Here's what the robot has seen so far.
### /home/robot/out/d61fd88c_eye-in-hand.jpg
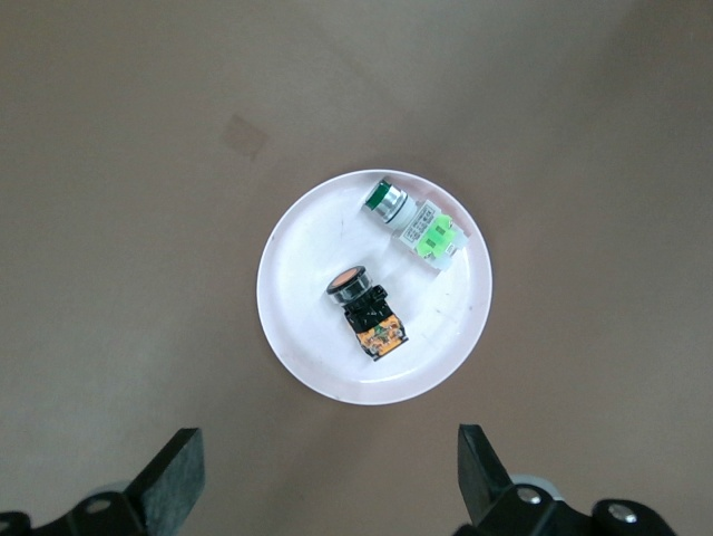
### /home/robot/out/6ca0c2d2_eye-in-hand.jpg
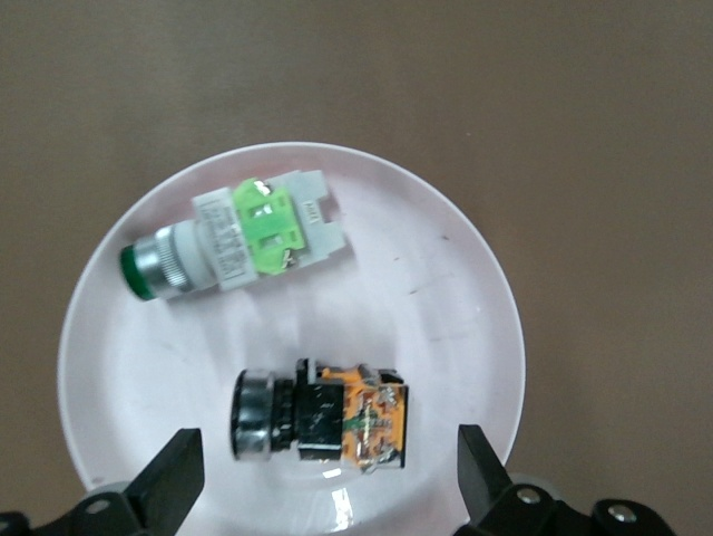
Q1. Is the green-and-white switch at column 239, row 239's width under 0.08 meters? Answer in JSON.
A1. {"result": true}

